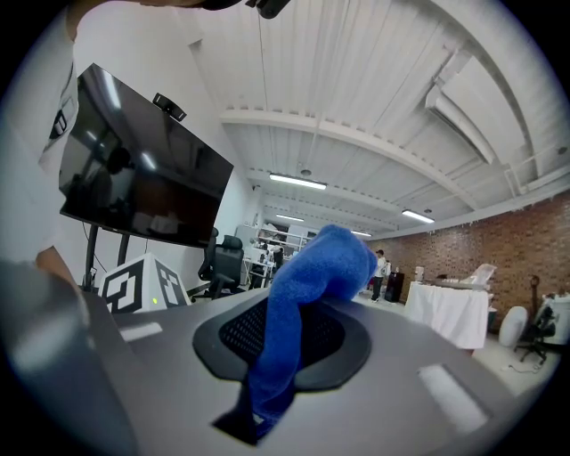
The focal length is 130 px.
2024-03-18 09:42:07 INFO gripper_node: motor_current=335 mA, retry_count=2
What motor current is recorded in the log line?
The recorded motor current is 335 mA.
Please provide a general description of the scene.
The photo shows a wide, fisheye view of an indoor workspace with a white ceiling and a brick wall. A blue cloth is draped over a dark, perforated object on a grey surface in the foreground. A large dark screen stands to the left, while office chairs, a table with a white covering and a person are visible farther back.
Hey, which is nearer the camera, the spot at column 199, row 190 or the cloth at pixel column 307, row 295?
the cloth at pixel column 307, row 295
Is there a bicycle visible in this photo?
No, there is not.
